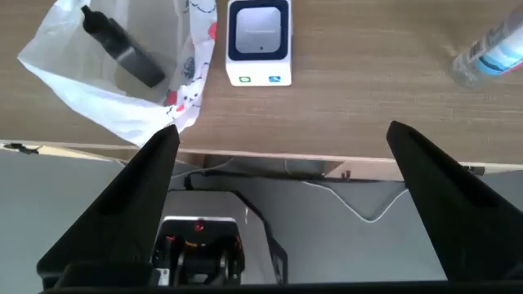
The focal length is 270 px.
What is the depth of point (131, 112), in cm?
35.1
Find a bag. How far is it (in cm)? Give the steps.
Pixel: (98, 90)
Endpoints: (33, 73), (207, 73)
Size in the image = 207 − 33 = 174 px
Physical size ≈ 22.9 cm
Distance = focal length × physical size ÷ size in the image = 270 × 22.9 ÷ 174 = 35.5 cm
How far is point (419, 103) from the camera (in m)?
0.391
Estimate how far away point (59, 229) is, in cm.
120.2
